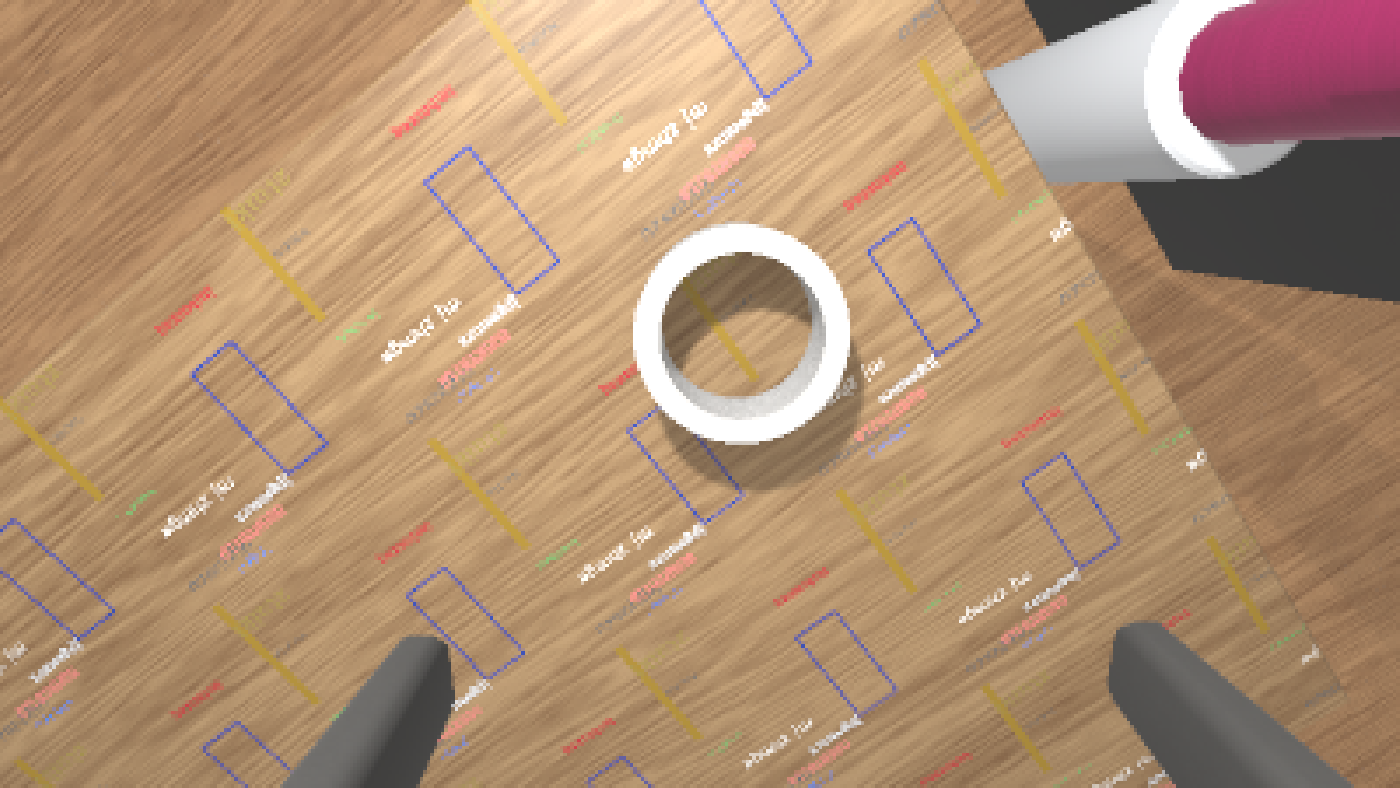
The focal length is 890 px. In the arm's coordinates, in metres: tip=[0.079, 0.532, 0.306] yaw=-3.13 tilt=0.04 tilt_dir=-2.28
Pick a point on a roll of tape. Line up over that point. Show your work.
Roll of tape: pixel (782, 397)
Where the gripper would land: (713, 328)
Error right in the picture ~ 0.033 m
Error up in the picture ~ -0.030 m
Picture right, in the arm's axes = (cos(yaw), sin(yaw)) = (cos(-3.13), sin(-3.13)) = (-1.000, -0.012)
Picture up, in the arm's axes = (-sin(yaw), cos(yaw)) = (0.012, -1.000)
Move = error right * picture right + error up * picture up = 0.033 * (-1.000, -0.012) + (-0.030) * (0.012, -1.000) = (-0.033, 0.030) m
Goal = tip + move = (0.079, 0.532) + (-0.033, 0.030) = (0.046, 0.562) m
Length of the move = sqrt((-0.033)**2 + 0.030**2) = 0.045 m
Lined up before moving (within 0.02 m)? 0.045 >= 0.02, so no
